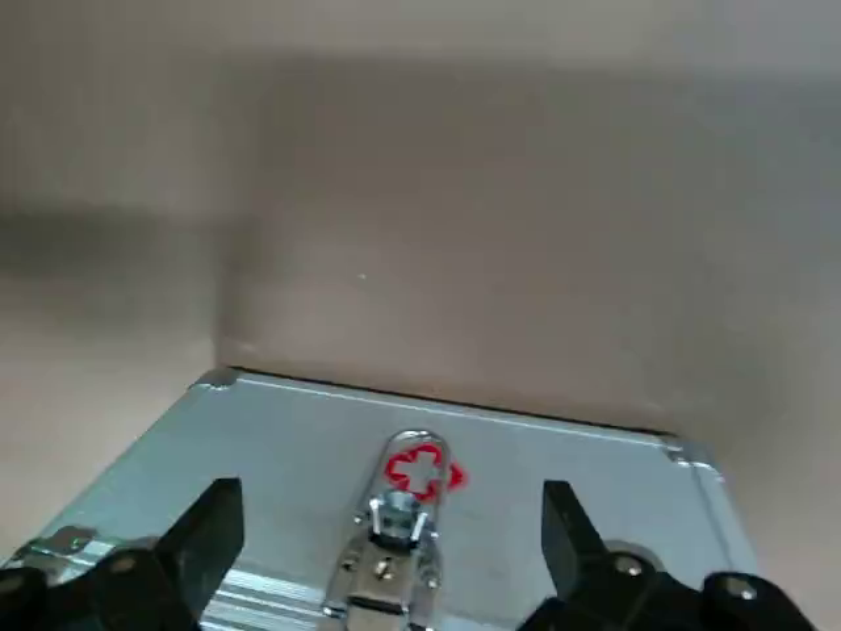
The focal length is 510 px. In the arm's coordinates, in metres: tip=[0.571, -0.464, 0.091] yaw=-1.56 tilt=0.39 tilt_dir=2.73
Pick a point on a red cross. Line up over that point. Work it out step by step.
Red cross: pixel (419, 473)
Where the gripper would land: (441, 338)
Offset right in the image: about 0.001 m
Offset up in the image: about -0.024 m
Image right, in the arm's axes = (cos(yaw), sin(yaw)) = (cos(-1.56), sin(-1.56)) = (0.011, -1.000)
Image up, in the arm's axes = (-sin(yaw), cos(yaw)) = (1.000, 0.011)
Move = offset right * image right + offset up * image up = 0.001 * (0.011, -1.000) + (-0.024) * (1.000, 0.011) = (-0.024, -0.001) m
New position = tip + move = (0.571, -0.464) + (-0.024, -0.001) = (0.547, -0.465) m
Length of the move = sqrt((-0.024)^2 + (-0.001)^2) = 0.024 m
Already lined up (within 0.02 m)? 0.024 >= 0.02, so no
